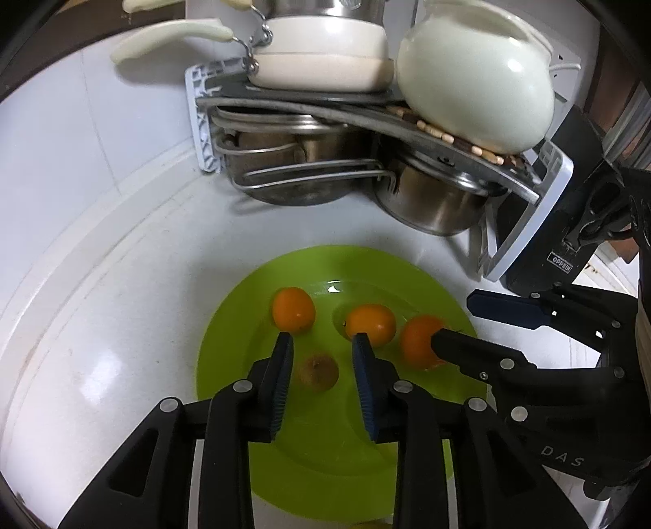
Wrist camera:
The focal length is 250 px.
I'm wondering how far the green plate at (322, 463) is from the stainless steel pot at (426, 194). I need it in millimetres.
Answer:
roughly 266 mm
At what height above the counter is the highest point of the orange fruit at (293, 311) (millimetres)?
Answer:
It reaches 33 mm.
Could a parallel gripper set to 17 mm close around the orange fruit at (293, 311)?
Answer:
Nope.
